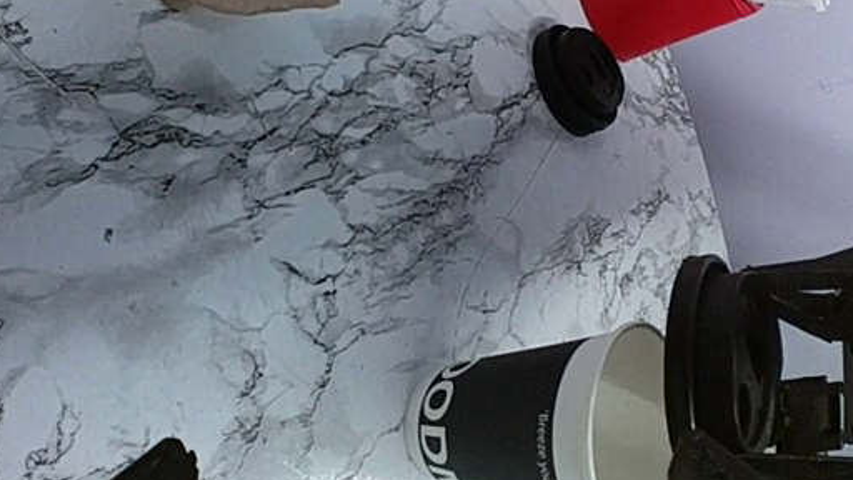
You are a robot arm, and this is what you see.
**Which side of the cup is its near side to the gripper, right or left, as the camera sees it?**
left

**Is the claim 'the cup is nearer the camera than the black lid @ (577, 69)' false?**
no

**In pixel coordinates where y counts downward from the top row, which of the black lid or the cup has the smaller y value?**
the black lid

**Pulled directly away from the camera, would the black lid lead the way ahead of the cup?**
yes

